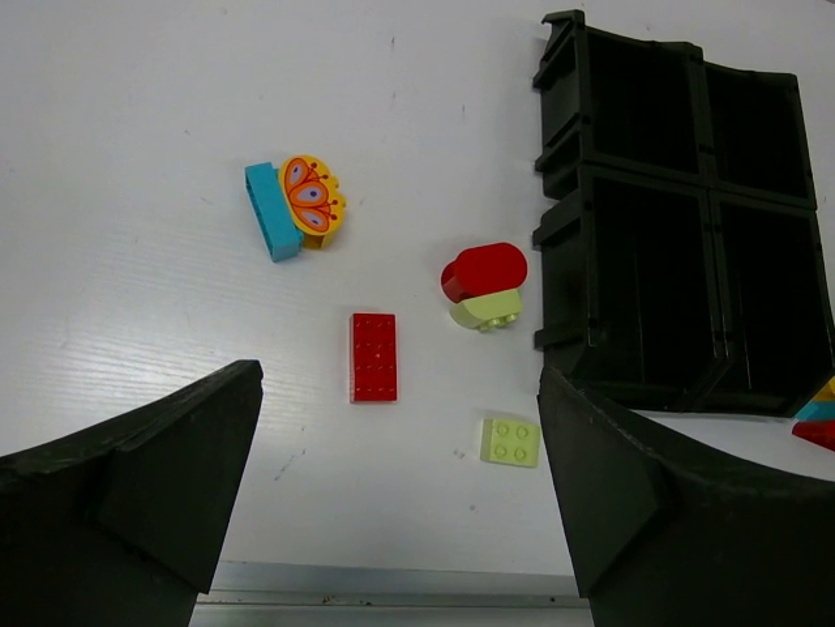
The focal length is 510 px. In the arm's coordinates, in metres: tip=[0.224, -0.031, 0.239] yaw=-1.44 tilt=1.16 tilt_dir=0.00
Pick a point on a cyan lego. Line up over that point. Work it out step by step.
Cyan lego: pixel (282, 238)
Going straight down, the gripper lands at: (315, 420)
Gap right in the image ≈ -0.033 m
Gap up in the image ≈ 0.121 m
Image right, in the arm's axes = (cos(yaw), sin(yaw)) = (cos(-1.44), sin(-1.44)) = (0.130, -0.991)
Image up, in the arm's axes = (-sin(yaw), cos(yaw)) = (0.991, 0.130)
Move = gap right × image right + gap up × image up = -0.033 × (0.130, -0.991) + 0.121 × (0.991, 0.130) = (0.116, 0.048) m
Goal = tip + move = (0.224, -0.031) + (0.116, 0.048) = (0.340, 0.017) m
Distance to move = √(0.116² + 0.048²) = 0.126 m
Lined up already (within 0.02 m)? 0.126 ≥ 0.02, so no
